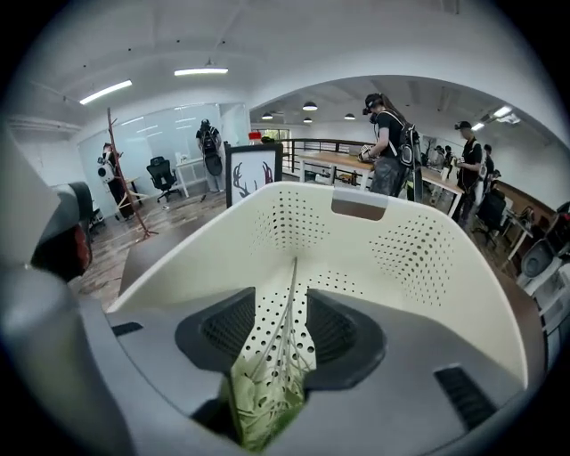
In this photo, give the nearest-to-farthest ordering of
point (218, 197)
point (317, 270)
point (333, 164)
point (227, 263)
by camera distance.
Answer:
point (227, 263) < point (317, 270) < point (333, 164) < point (218, 197)

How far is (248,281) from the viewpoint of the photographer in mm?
166

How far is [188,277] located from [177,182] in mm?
4304

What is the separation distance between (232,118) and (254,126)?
0.85 metres

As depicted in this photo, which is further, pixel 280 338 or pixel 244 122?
pixel 244 122

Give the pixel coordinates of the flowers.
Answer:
[264,400]

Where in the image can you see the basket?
[419, 258]

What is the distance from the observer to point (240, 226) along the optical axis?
139 millimetres

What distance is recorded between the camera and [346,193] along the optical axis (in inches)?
6.34

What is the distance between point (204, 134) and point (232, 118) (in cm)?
236.9

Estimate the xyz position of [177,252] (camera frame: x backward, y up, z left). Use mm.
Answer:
(-78, -19, 72)

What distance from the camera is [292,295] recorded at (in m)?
0.19

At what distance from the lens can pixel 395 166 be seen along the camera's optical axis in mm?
967

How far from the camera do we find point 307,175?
9.151 ft

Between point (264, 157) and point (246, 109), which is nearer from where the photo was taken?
point (264, 157)

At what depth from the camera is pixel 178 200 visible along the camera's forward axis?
2620 mm

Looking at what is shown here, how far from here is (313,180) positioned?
276.3 centimetres

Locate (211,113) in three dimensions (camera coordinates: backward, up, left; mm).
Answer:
(-3154, 3425, 2181)

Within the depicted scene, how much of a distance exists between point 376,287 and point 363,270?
37 millimetres
